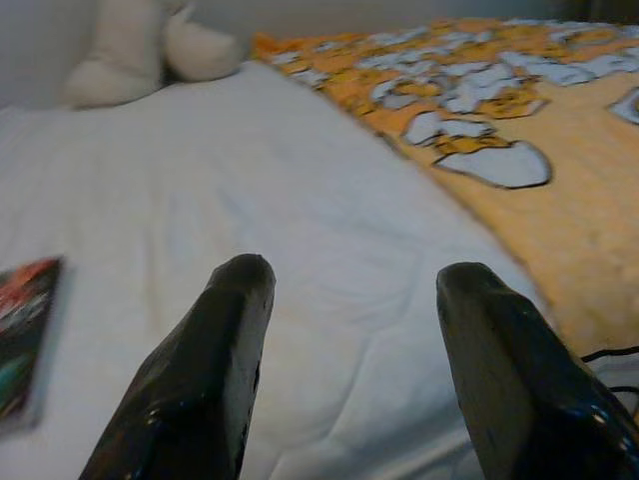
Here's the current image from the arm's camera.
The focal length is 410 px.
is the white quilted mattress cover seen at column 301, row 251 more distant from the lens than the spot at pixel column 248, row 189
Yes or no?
No
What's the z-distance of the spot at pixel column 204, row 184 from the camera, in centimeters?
Approximately 58.0 cm
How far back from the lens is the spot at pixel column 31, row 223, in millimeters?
Approximately 554 mm
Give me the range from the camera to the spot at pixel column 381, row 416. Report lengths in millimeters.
Approximately 309 mm
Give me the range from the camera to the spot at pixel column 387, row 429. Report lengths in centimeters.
Approximately 30.8 cm
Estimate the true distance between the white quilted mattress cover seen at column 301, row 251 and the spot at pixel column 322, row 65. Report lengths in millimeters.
Approximately 746 mm
